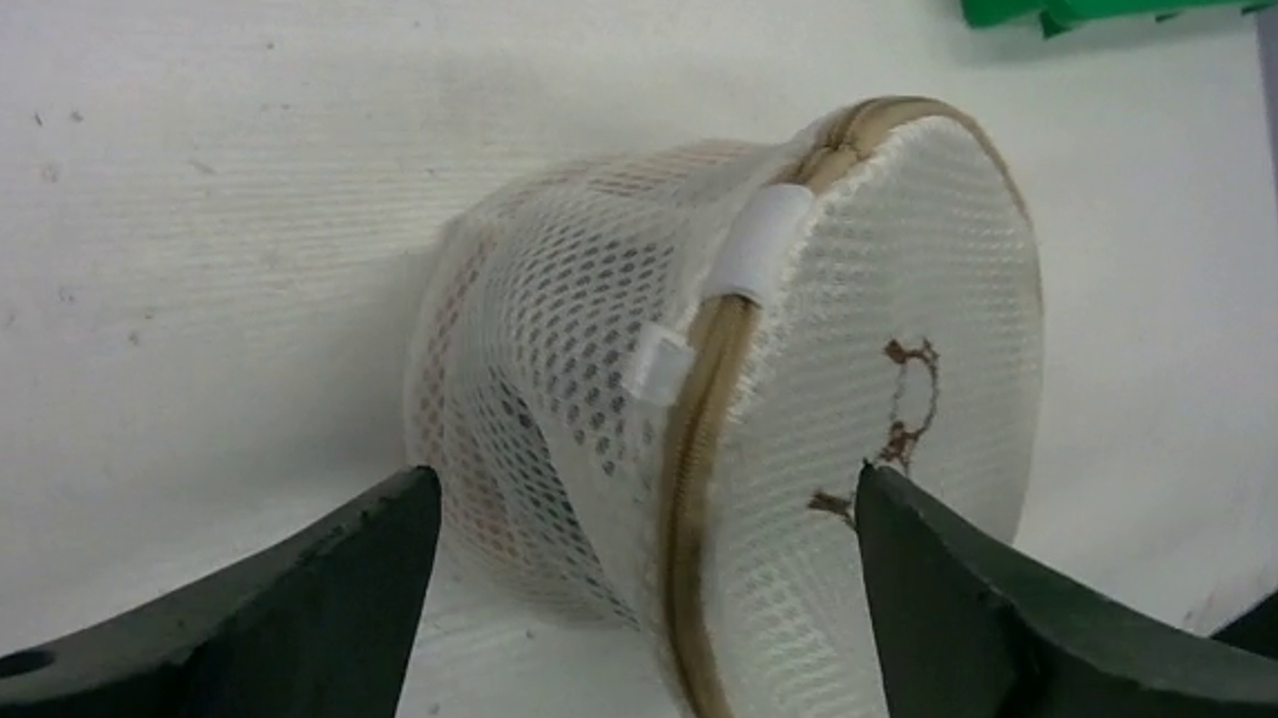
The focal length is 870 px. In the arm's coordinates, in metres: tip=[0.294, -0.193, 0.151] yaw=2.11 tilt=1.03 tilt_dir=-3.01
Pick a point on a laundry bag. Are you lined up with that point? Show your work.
Laundry bag: at (672, 346)
Spot straight below the gripper: (628, 471)
Gap right in the image: about 0.005 m
Gap up in the image: about 0.022 m
Image right, in the arm's axes = (cos(yaw), sin(yaw)) = (cos(2.11), sin(2.11)) = (-0.513, 0.858)
Image up, in the arm's axes = (-sin(yaw), cos(yaw)) = (-0.858, -0.513)
Move = gap right * image right + gap up * image up = 0.005 * (-0.513, 0.858) + 0.022 * (-0.858, -0.513) = (-0.021, -0.007) m
Target = tip + move = (0.294, -0.193) + (-0.021, -0.007) = (0.273, -0.200) m
Distance to move = sqrt((-0.021)^2 + (-0.007)^2) = 0.022 m
Lined up (within 0.02 m)? 0.022 >= 0.02, so no
